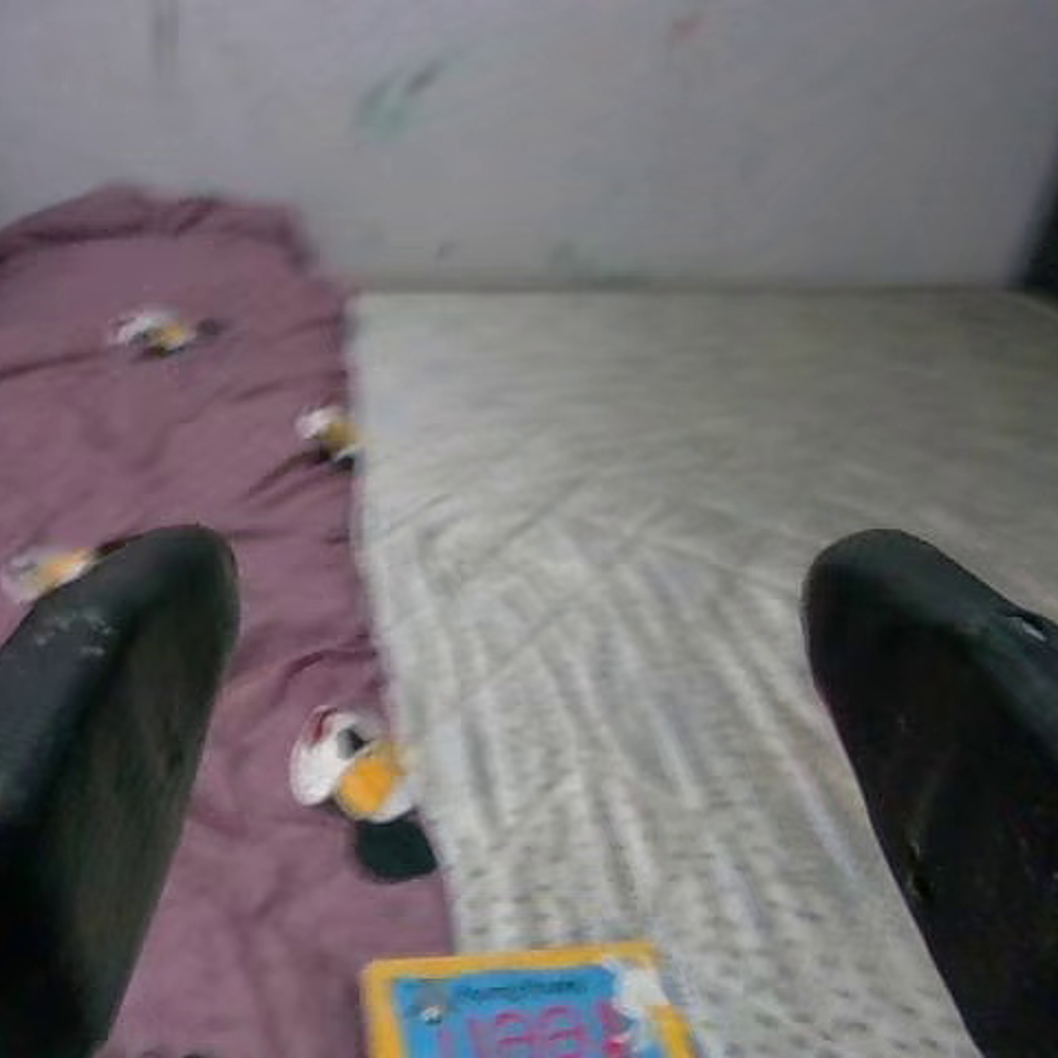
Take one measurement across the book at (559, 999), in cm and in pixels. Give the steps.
Real span: about 15.6 cm
Edge pixels: (364, 999), (666, 999)
Apparent span = 666 - 364 = 302 px
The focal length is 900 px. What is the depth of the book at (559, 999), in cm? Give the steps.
Depth = focal length * real span / apparent span = 900 * 15.6 / 302 = 46.5 cm
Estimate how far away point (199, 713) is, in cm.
9.3
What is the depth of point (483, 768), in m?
0.591
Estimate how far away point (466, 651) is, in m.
0.691
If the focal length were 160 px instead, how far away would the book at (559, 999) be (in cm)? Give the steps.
Depth = focal length * real span / apparent span = 160 * 15.6 / 302 = 8.3 cm
